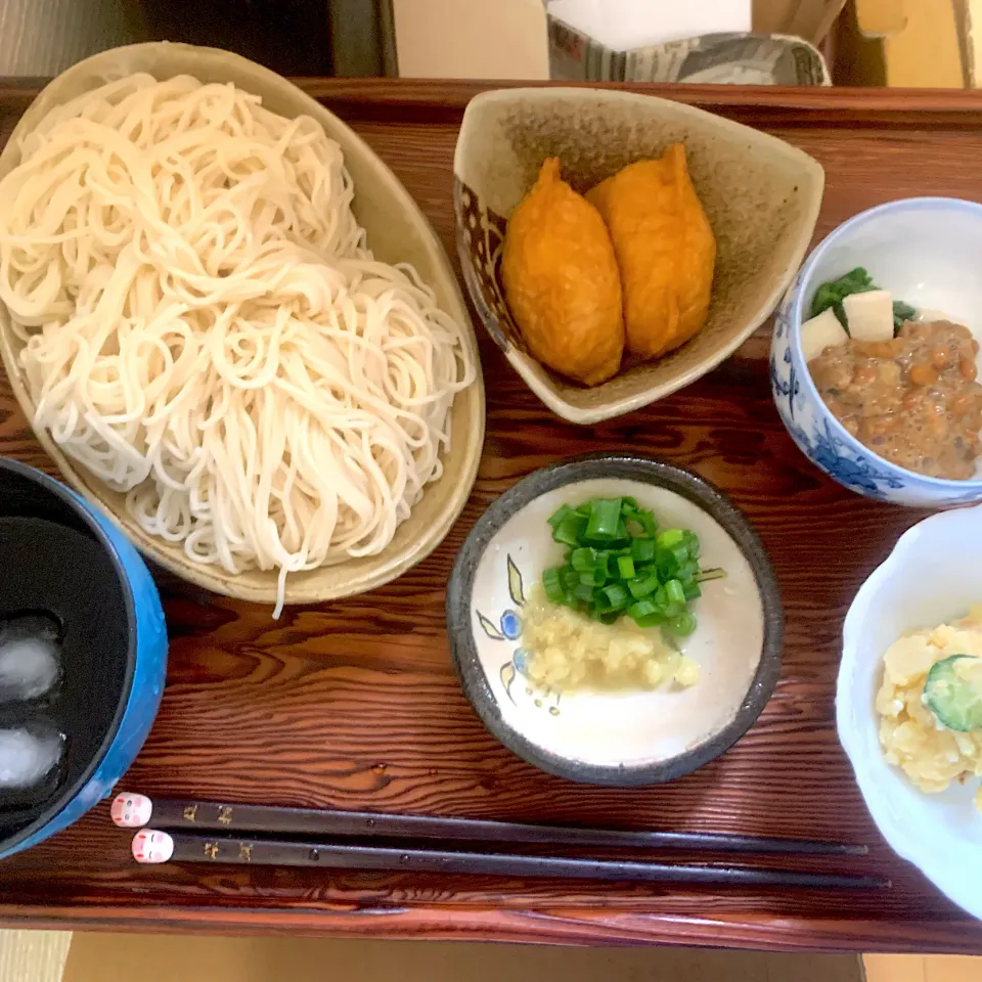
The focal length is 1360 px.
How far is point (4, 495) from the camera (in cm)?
39.0
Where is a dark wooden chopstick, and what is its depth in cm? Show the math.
Location: (460, 864)
Edges: (133, 844), (885, 885)
Span in pixels = sqrt((885 - 133)^2 + (885 - 844)^2) = 753 px
Actual span ≈ 22.2 cm
Distance from the camera = focal length * actual span / span in pixels = 1360 * 22.2 / 753 = 40.1 cm
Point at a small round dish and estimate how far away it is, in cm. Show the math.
Location: (616, 715)
Edges: (456, 565), (769, 697)
Span in pixels = sqrt((769 - 456)^2 + (697 - 565)^2) = 340 px
Actual span ≈ 10.1 cm
Distance from the camera = focal length * actual span / span in pixels = 1360 * 10.1 / 340 = 40.4 cm
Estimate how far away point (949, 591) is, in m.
0.406
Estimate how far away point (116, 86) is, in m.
0.406
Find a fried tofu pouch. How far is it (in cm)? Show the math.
Location: (565, 280)
Edges: (542, 166), (587, 385)
Span in pixels = sqrt((587 - 542)^2 + (385 - 166)^2) = 224 px
Actual span ≈ 6.5 cm
Distance from the camera = focal length * actual span / span in pixels = 1360 * 6.5 / 224 = 39.5 cm
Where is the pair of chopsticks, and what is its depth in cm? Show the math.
Location: (271, 849)
Edges: (118, 824), (885, 880)
Span in pixels = sqrt((885 - 118)^2 + (880 - 824)^2) = 769 px
Actual span ≈ 22.8 cm
Distance from the camera = focal length * actual span / span in pixels = 1360 * 22.8 / 769 = 40.3 cm
